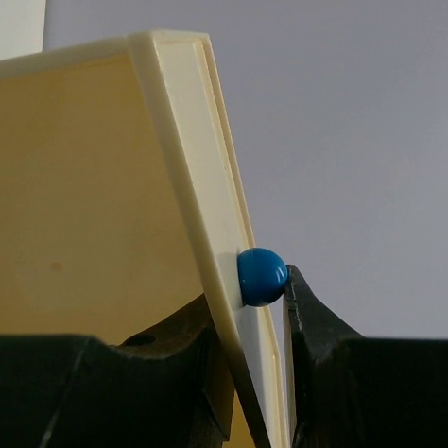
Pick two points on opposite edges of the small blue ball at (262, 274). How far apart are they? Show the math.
True size ≈ 1.8 cm
Edge pixels: (259, 248), (267, 303)
Size in the image = √((267 − 259)² + (303 − 248)²) = 56 px
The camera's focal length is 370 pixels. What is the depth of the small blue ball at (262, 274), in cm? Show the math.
Depth = focal length × true size ÷ size in the image = 370 × 1.8 ÷ 56 = 11.9 cm
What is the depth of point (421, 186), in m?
0.573
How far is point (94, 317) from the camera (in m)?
0.174
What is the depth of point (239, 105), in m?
0.486
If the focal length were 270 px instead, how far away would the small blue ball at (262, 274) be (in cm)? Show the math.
Depth = focal length × true size ÷ size in the image = 270 × 1.8 ÷ 56 = 8.7 cm
